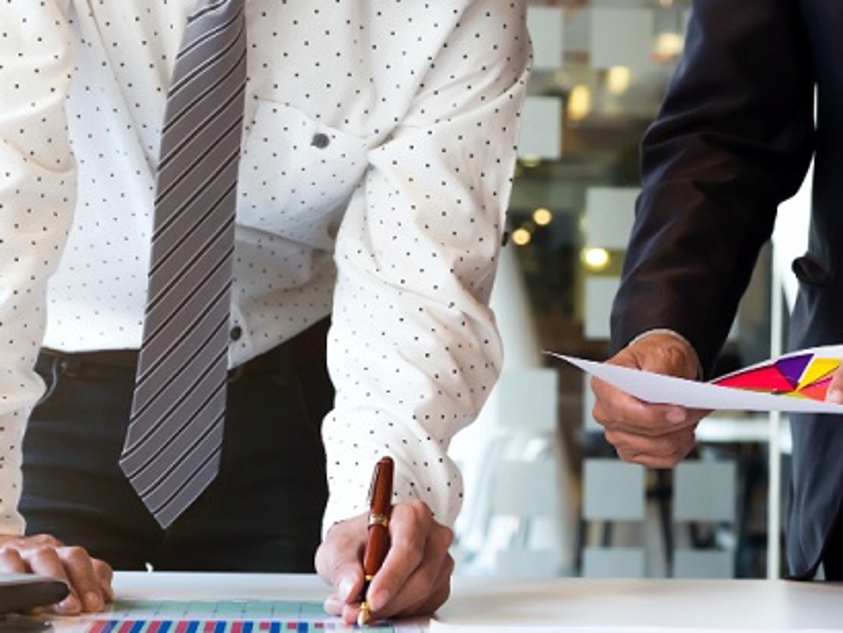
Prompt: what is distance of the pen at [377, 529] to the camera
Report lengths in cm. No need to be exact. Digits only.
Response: 212

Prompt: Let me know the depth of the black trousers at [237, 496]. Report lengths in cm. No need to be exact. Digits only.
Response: 274

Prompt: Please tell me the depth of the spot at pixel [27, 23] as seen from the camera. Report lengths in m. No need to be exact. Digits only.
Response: 2.34

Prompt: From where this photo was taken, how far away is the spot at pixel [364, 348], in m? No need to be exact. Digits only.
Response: 2.36

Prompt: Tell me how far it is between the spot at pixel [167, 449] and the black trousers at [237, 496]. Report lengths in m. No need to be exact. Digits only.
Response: 0.40

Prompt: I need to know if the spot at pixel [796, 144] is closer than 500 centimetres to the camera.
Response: yes

